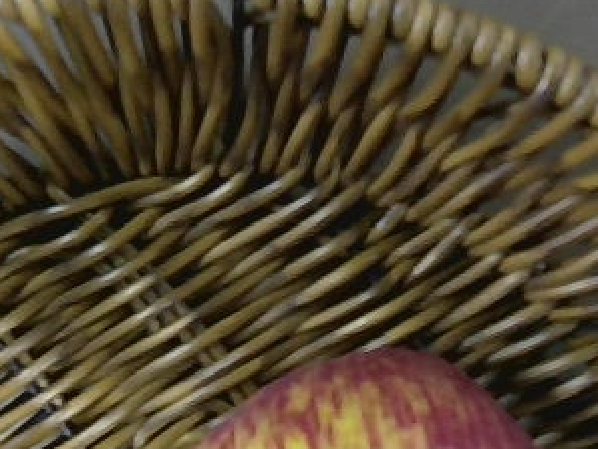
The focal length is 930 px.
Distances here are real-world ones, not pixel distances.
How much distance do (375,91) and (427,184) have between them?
0.91 inches

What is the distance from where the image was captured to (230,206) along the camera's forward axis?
18.2 centimetres

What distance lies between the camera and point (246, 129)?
6.84 inches

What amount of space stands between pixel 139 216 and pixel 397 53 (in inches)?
2.33

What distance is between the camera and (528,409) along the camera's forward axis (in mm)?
189

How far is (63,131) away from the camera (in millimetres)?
172

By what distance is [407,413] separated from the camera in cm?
14.2

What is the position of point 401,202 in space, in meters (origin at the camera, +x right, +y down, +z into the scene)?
(0.020, -0.004, 0.181)

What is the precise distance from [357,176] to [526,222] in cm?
3.3

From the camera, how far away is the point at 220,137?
0.579 feet

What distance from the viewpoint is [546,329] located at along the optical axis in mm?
185

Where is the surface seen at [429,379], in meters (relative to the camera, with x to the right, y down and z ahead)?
(0.021, 0.025, 0.151)

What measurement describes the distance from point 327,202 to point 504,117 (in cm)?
3.8

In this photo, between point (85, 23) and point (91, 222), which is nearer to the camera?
point (85, 23)

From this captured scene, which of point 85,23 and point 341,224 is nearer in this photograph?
point 85,23

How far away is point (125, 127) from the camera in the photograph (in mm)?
174

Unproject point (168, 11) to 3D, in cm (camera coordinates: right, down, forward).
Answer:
(-2.1, -3.5, 15.0)

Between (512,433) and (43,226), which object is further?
(43,226)

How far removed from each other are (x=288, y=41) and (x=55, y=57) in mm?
40

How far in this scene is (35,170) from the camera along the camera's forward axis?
18.1 cm

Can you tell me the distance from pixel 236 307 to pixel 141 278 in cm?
2.0
